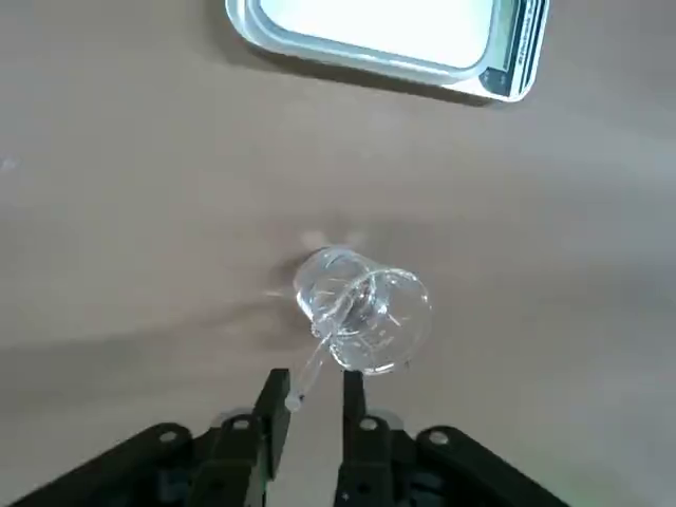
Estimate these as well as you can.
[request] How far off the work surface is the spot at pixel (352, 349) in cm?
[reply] 4.6 cm
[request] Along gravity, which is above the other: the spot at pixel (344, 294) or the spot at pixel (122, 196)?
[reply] the spot at pixel (344, 294)
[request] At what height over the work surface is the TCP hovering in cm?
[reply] 11.1 cm
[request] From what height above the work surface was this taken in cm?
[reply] 24.4 cm
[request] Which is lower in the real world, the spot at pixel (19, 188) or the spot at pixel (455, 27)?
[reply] the spot at pixel (19, 188)
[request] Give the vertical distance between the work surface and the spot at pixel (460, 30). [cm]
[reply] 3.4 cm
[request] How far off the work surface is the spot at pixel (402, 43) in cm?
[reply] 3.4 cm
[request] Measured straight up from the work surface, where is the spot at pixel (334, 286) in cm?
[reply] 2.4 cm
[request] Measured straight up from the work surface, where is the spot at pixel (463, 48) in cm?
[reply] 3.4 cm
